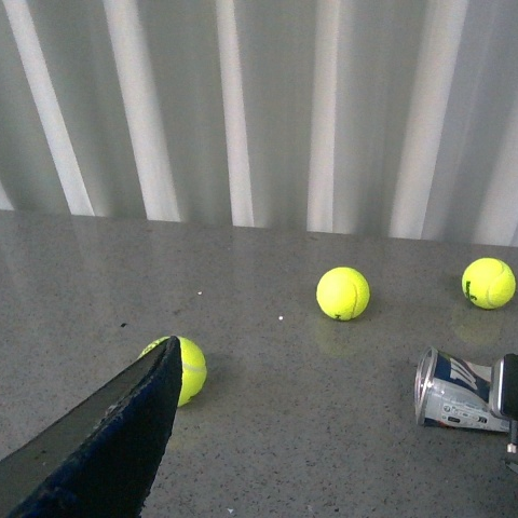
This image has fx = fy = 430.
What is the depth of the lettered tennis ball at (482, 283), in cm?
54.4
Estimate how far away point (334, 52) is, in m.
0.61
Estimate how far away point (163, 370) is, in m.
0.09
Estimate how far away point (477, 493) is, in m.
0.37
